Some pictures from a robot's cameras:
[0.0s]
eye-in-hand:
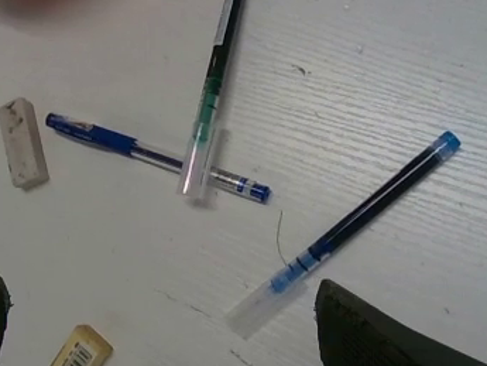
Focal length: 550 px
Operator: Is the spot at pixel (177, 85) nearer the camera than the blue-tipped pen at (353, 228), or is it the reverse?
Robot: The blue-tipped pen at (353, 228) is nearer the lens.
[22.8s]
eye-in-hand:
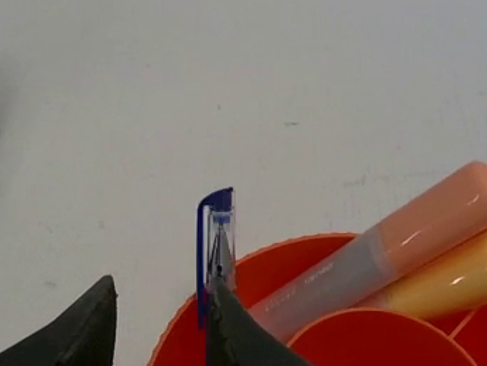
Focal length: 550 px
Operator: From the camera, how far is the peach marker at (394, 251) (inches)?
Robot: Estimated at 7.6 inches.
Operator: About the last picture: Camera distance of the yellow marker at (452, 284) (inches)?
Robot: It's 7.4 inches away.
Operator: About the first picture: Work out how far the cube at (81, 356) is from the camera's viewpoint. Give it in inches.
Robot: 11.7 inches.
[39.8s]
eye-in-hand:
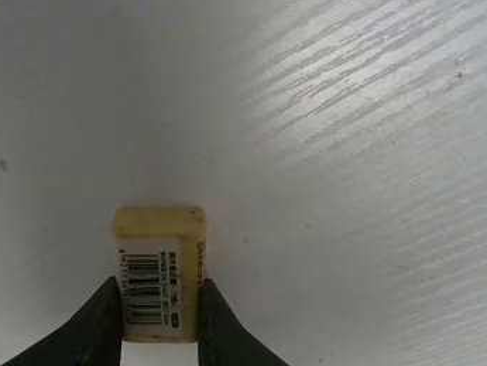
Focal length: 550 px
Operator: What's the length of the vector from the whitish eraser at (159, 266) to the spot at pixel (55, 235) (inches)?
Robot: Straight line: 1.3 inches.
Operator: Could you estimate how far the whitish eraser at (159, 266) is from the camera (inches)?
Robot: Estimated at 5.0 inches.
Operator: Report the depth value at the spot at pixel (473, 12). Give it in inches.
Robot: Maybe 4.8 inches.
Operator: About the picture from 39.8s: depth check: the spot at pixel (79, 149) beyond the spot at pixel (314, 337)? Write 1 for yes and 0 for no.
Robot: 0
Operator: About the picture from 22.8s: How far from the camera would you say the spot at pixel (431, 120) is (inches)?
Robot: Its depth is about 15.3 inches.
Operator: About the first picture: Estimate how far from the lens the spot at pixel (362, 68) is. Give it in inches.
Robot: That's 11.4 inches.
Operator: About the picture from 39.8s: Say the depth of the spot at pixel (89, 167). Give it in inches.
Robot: 5.2 inches or so.
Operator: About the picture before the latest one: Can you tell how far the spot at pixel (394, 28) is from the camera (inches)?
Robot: About 17.9 inches.
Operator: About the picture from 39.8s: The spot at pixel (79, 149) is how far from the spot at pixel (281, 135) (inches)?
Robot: About 1.9 inches, straight-line.
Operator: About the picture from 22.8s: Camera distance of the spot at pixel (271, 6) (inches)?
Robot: Estimated at 18.8 inches.
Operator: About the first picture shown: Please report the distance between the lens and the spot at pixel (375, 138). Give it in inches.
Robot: The camera is 11.1 inches from the spot at pixel (375, 138).
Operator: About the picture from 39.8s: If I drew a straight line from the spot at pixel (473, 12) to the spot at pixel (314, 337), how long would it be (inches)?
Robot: Somewhere around 3.5 inches.
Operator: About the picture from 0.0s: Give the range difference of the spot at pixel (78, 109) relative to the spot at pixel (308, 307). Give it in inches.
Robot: The spot at pixel (78, 109) is 2.3 inches farther back.
